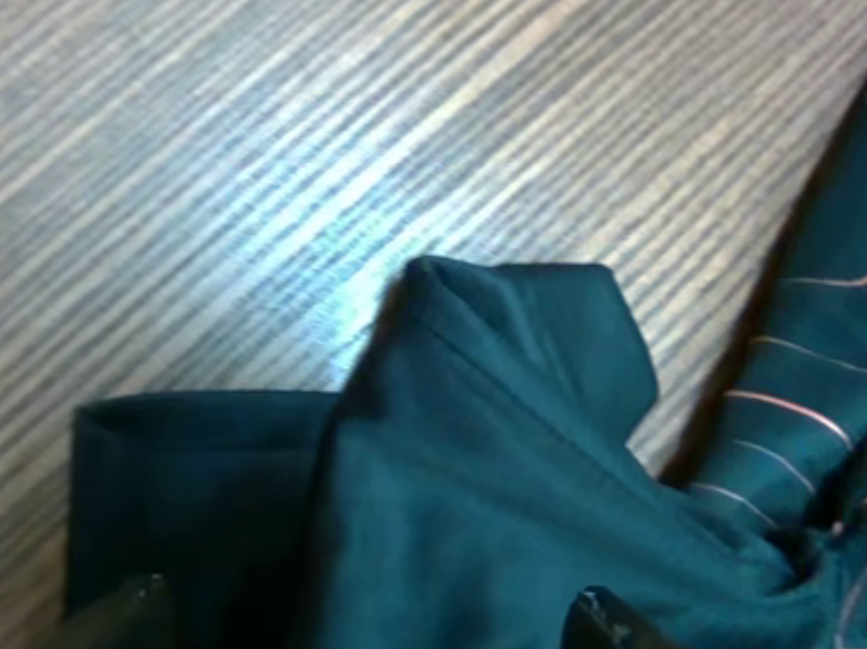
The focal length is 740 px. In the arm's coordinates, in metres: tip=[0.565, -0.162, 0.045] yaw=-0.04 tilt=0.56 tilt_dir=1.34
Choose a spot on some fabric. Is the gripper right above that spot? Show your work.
Fabric: at (379, 523)
Going straight down, the gripper lands at: (345, 566)
Offset right in the image ≈ 0.006 m
Offset up in the image ≈ 0.007 m
Image right, in the arm's axes = (cos(yaw), sin(yaw)) = (cos(-0.04), sin(-0.04)) = (0.999, -0.040)
Image up, in the arm's axes = (-sin(yaw), cos(yaw)) = (0.040, 0.999)
Move = offset right · image right + offset up · image up = 0.006 · (0.999, -0.040) + 0.007 · (0.040, 0.999) = (0.006, 0.007) m
Goal = tip + move = (0.565, -0.162) + (0.006, 0.007) = (0.571, -0.155) m
Length of the move = √(0.006² + 0.007²) = 0.009 m
Lined up (within 0.02 m)? 0.009 < 0.02, so yes
